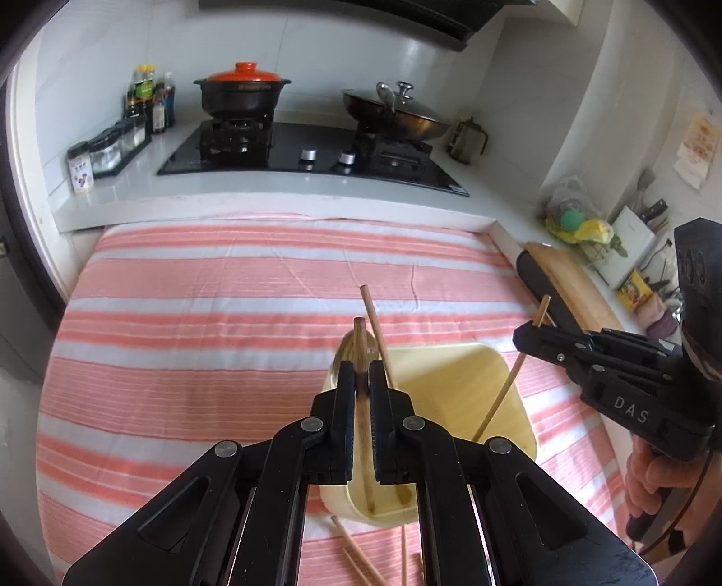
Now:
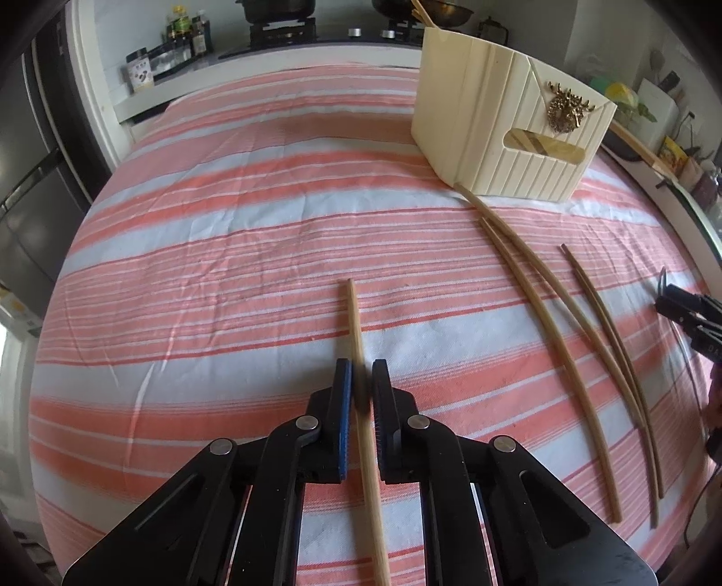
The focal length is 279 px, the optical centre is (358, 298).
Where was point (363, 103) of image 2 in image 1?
[276, 346]
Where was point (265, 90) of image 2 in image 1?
[185, 274]
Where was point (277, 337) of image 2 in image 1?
out of view
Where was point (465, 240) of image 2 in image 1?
[328, 565]
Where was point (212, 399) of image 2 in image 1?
out of view
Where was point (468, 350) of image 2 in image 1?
out of view
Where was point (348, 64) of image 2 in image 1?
[287, 215]
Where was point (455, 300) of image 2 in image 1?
out of view
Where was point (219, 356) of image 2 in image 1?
out of view
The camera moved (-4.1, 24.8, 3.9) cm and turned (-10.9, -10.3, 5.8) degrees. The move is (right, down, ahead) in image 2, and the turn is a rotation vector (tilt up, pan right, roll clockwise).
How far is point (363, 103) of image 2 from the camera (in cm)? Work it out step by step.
In image 1: (276, 346)
Lens distortion: too large to triangulate
Estimated depth ≈ 29.1 cm
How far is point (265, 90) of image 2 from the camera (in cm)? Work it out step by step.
In image 1: (185, 274)
Lens distortion: too large to triangulate
Estimated depth ≈ 33.1 cm
